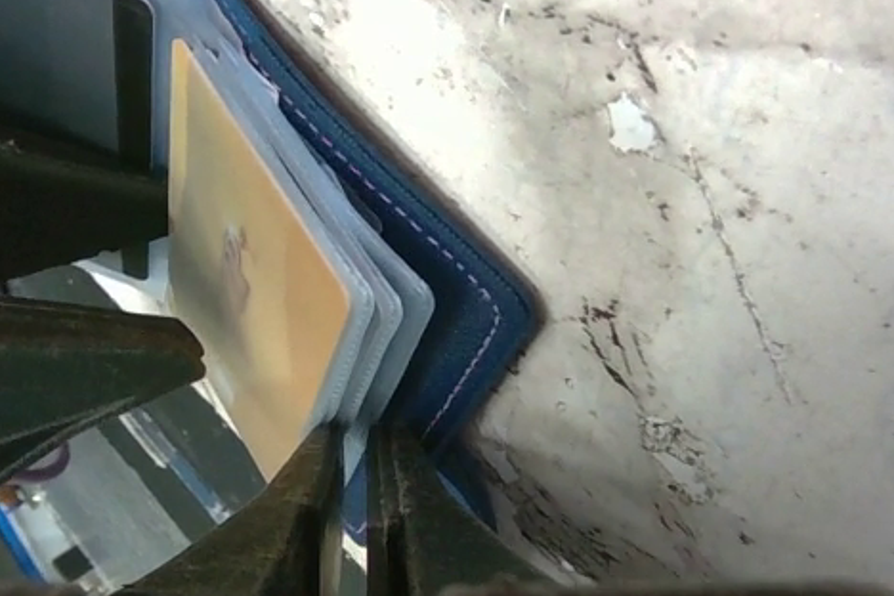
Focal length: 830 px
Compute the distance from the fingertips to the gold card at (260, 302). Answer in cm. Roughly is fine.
3
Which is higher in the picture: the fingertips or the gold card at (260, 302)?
the gold card at (260, 302)
